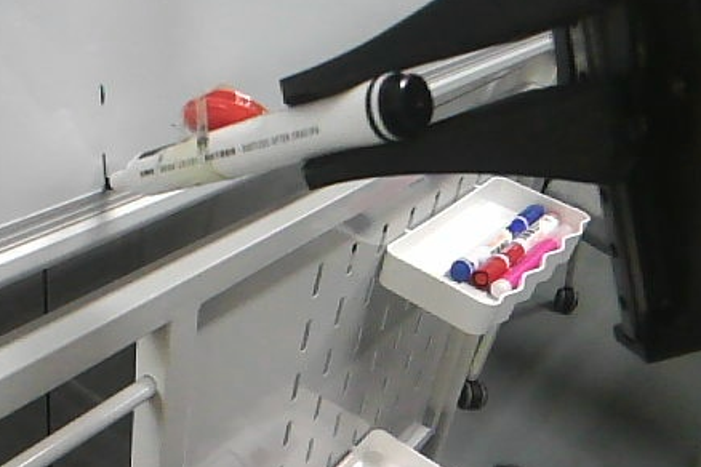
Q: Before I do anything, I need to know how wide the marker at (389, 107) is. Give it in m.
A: 0.015 meters.
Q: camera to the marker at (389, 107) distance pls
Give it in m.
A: 0.180 meters.
